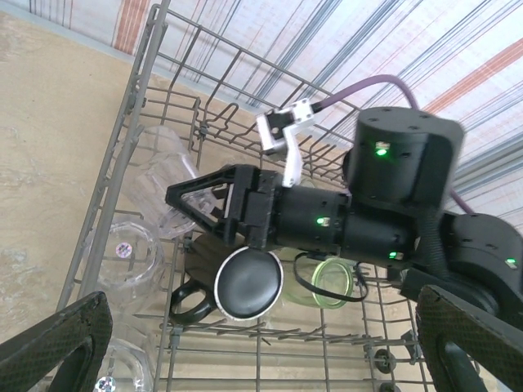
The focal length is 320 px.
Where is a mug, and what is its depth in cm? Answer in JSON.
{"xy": [239, 278], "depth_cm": 33.1}
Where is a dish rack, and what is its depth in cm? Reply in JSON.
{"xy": [356, 346], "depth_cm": 51.8}
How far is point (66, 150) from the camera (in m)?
0.417
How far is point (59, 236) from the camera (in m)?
0.369
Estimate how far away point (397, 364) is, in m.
0.547
